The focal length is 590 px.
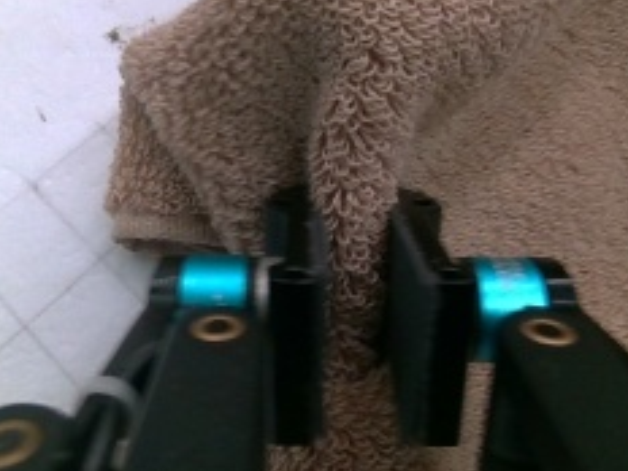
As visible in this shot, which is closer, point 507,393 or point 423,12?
point 507,393

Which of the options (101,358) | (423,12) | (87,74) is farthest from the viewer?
(87,74)

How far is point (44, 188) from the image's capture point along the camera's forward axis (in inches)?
4.92

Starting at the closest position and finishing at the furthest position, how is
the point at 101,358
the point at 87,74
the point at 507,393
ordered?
the point at 507,393
the point at 101,358
the point at 87,74

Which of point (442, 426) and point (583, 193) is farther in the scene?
point (583, 193)

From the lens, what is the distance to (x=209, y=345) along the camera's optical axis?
2.56 inches

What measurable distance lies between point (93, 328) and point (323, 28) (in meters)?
0.073

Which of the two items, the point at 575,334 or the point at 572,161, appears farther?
the point at 572,161

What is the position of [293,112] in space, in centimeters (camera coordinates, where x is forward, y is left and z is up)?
(9.5, 0.3, 2.0)

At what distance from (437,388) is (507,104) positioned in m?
0.074

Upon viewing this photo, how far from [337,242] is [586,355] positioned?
3.9 cm

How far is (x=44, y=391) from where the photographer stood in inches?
4.35

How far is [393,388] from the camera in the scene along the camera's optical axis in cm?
8.8

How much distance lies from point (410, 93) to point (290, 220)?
0.088 feet

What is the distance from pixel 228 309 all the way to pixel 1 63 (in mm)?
103

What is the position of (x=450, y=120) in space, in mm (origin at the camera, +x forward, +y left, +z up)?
(114, -26, 22)

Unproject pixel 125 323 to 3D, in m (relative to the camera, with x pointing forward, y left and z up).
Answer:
(0.116, 0.038, -0.017)

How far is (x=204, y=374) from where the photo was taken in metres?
0.060

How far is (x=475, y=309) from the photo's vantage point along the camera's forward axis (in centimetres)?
7.5

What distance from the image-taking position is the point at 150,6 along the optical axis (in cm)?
14.4

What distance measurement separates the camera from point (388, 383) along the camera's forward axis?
95 mm

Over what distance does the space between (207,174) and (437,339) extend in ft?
0.154

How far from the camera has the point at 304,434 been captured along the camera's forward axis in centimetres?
8.0
